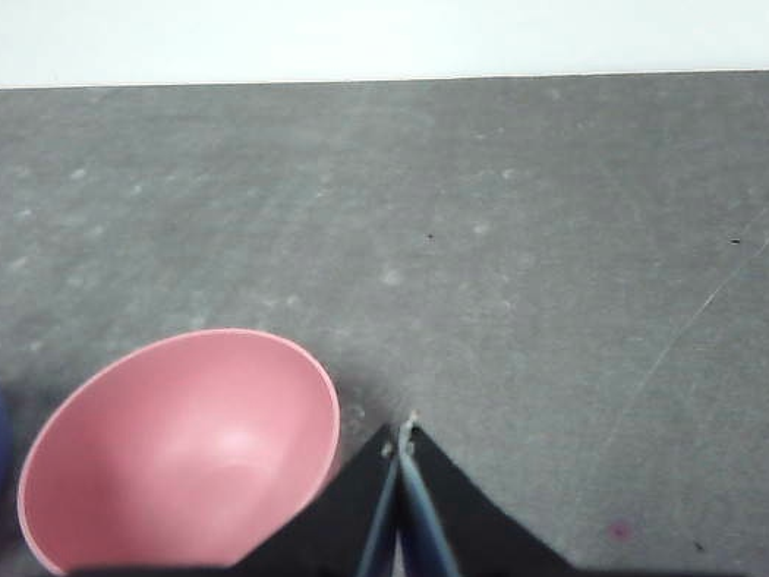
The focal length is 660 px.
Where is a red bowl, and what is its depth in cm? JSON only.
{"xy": [191, 447], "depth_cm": 37.8}
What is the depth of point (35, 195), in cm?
63.3
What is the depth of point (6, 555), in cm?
35.8
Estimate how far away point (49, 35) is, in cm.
78.4
